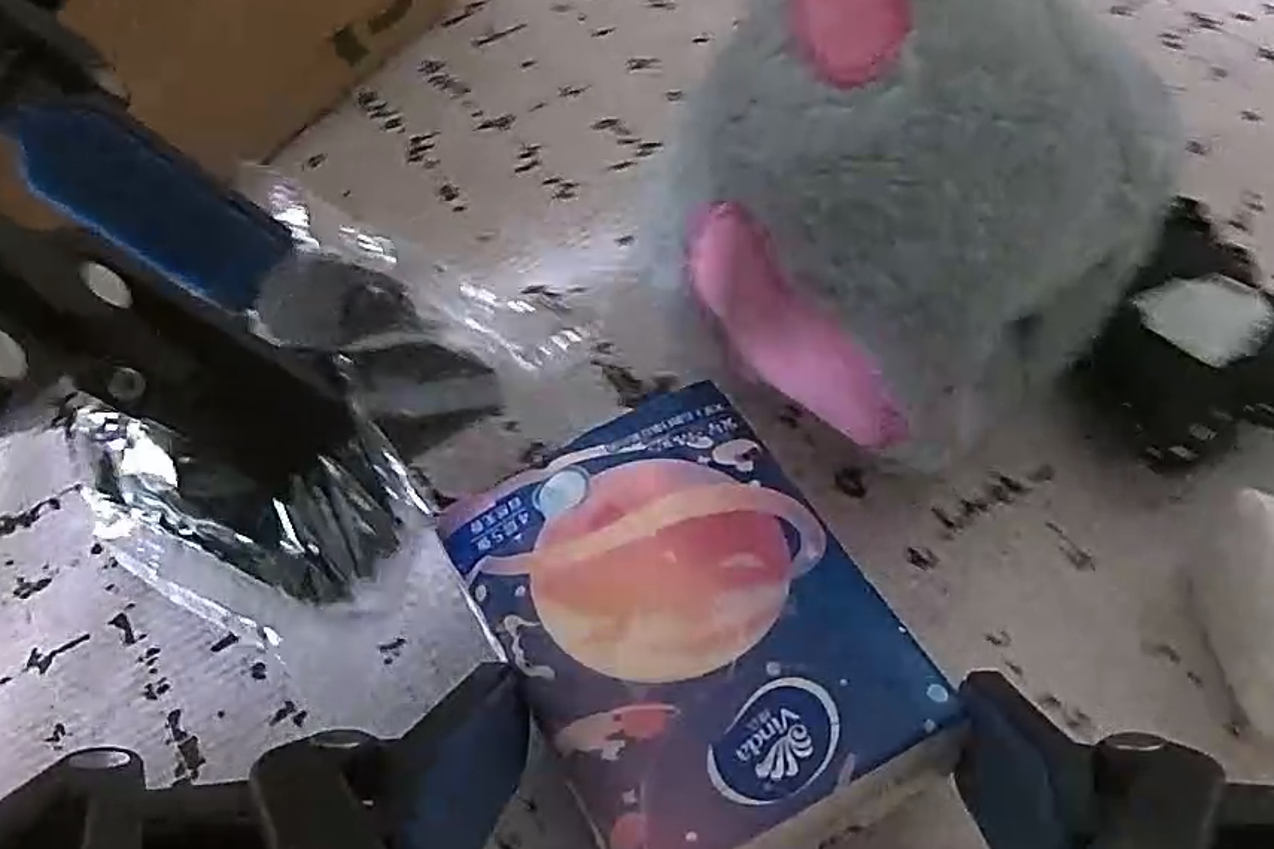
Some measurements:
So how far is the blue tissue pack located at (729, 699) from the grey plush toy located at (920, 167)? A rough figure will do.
roughly 76 mm
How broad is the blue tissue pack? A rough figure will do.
roughly 44 mm
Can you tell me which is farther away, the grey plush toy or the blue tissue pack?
the grey plush toy
